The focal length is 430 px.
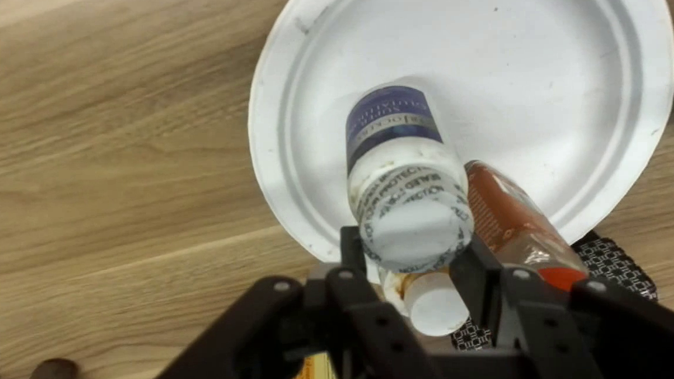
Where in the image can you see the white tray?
(540,76)

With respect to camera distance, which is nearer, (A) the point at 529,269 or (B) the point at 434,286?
(A) the point at 529,269

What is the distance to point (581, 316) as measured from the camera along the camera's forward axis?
11.6 cm

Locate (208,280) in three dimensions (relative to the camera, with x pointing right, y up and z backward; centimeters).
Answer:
(-9.0, -6.4, -29.9)

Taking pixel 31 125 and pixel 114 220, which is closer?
pixel 31 125

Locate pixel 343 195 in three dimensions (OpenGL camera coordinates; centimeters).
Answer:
(0.4, -0.3, -26.4)

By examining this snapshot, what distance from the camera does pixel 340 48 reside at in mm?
217

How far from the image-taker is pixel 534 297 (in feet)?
0.373

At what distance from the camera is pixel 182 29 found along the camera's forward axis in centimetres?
21.4

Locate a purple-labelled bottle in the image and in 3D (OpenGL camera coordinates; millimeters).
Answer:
(394,126), at (24, 26, -179)

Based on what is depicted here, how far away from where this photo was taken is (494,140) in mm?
250

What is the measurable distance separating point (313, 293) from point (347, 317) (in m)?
0.027

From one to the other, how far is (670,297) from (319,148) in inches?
11.47

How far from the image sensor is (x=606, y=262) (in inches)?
10.20

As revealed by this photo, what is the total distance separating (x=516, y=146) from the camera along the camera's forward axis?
0.252 metres

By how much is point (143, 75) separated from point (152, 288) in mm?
153

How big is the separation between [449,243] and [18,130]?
0.239 meters

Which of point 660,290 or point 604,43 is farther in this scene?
point 660,290

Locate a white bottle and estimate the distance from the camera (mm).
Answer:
(404,158), 162 mm

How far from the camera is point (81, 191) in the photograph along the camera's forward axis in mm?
259
